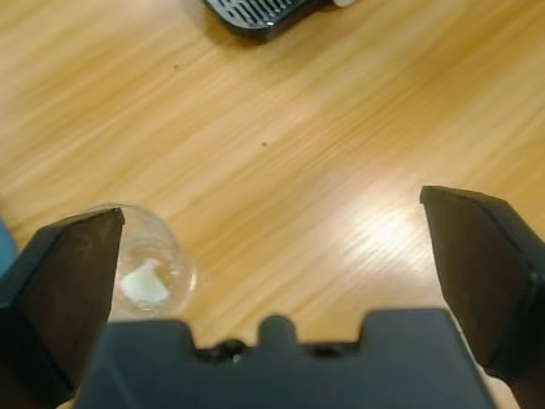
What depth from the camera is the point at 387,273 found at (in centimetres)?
30.3

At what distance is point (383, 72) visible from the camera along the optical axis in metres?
0.35

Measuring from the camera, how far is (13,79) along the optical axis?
31.8cm

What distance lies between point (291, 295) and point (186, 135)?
154mm

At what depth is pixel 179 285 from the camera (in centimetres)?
28.9

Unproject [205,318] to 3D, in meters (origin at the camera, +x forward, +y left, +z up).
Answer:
(0.284, 0.051, -0.086)

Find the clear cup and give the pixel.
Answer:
[144, 277]

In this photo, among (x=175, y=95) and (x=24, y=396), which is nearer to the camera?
(x=24, y=396)

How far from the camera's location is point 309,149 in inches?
12.75

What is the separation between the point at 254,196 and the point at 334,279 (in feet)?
0.30

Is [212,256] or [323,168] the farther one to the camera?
[323,168]

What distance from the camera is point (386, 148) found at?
12.97 inches

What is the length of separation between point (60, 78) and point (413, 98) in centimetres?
29.6

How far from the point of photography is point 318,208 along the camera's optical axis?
1.024 ft

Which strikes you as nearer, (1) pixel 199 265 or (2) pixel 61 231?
(2) pixel 61 231

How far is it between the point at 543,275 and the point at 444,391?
0.04 m

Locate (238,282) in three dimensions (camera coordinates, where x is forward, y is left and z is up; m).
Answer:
(0.292, 0.027, -0.060)

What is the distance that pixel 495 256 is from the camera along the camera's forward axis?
8.6cm
